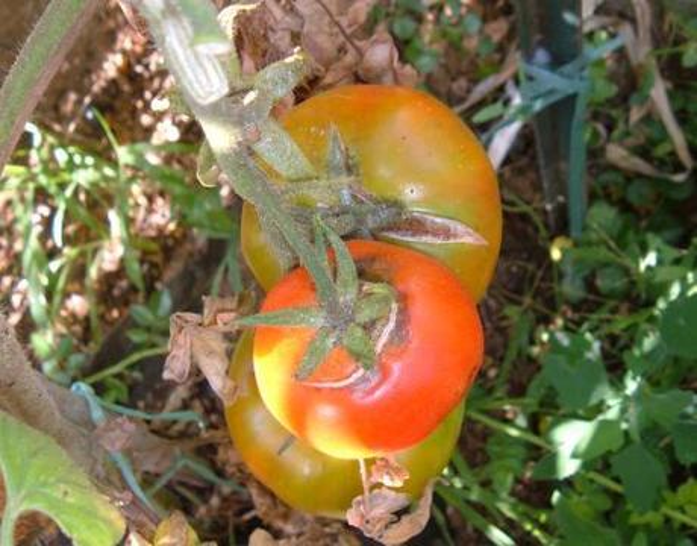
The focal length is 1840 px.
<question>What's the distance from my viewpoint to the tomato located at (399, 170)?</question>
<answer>Roughly 59.6 centimeters.</answer>
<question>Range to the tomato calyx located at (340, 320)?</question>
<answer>Roughly 52.6 centimeters.</answer>
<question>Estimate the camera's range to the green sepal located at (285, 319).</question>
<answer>Roughly 52.5 centimeters.</answer>
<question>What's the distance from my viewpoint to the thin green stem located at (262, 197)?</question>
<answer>Roughly 50.7 centimeters.</answer>
